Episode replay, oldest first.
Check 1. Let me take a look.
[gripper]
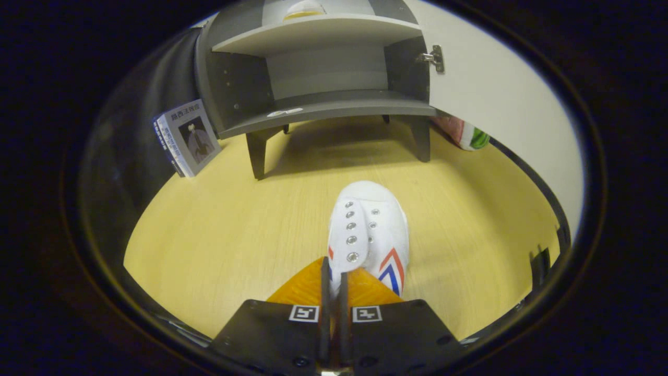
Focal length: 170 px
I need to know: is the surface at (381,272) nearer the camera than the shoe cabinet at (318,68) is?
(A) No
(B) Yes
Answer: B
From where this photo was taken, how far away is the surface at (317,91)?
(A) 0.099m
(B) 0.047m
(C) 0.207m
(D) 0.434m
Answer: D
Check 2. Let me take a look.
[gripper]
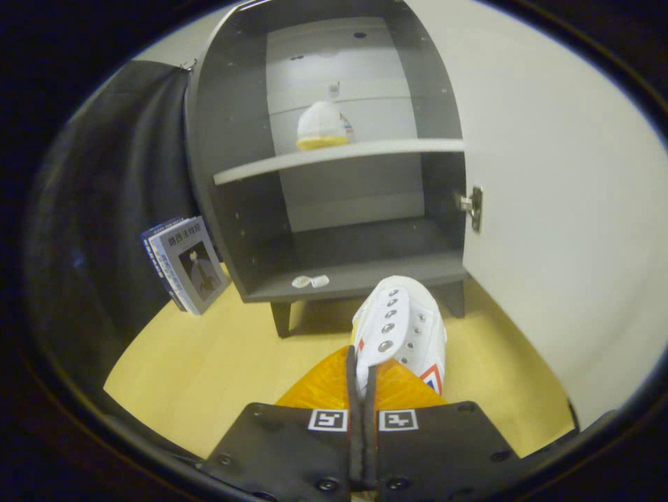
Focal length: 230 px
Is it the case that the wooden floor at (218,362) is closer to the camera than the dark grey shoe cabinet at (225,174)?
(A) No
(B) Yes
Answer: A
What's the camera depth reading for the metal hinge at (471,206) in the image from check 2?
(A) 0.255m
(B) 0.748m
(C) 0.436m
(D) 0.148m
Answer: A
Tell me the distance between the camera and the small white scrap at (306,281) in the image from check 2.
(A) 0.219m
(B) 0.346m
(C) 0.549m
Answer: B
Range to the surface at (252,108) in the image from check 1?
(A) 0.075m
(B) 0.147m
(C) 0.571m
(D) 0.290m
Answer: D
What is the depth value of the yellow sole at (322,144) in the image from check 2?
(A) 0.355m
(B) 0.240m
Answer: B
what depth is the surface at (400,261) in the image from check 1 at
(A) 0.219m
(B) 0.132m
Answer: B
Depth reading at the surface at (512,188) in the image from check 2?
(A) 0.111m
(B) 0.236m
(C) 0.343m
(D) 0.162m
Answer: D
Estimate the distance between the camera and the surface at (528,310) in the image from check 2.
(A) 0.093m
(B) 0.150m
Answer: B
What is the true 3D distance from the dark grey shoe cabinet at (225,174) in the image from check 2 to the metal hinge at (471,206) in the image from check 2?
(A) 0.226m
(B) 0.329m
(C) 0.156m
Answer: B
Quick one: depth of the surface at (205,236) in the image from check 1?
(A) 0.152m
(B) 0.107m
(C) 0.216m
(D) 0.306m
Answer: C
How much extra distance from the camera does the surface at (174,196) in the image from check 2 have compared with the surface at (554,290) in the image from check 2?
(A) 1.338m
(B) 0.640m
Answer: B
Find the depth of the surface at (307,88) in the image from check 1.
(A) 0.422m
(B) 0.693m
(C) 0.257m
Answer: A
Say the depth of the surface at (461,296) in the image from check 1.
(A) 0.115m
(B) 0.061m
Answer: A
